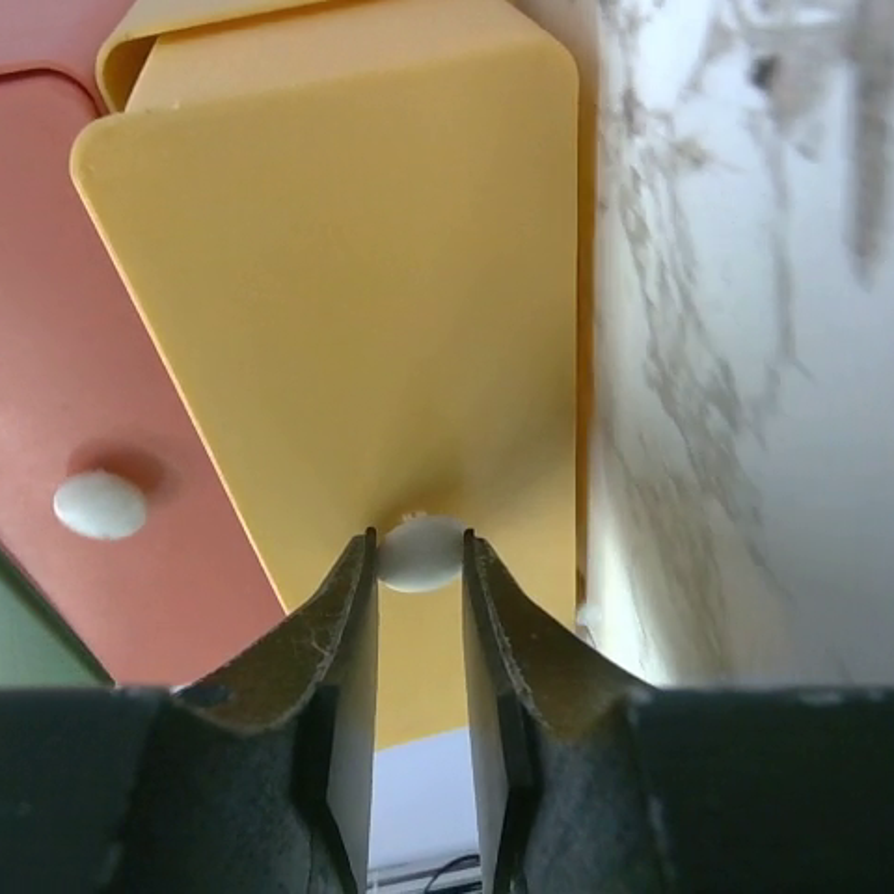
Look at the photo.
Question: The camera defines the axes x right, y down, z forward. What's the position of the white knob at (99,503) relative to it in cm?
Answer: [-7.9, 1.3, 17.1]

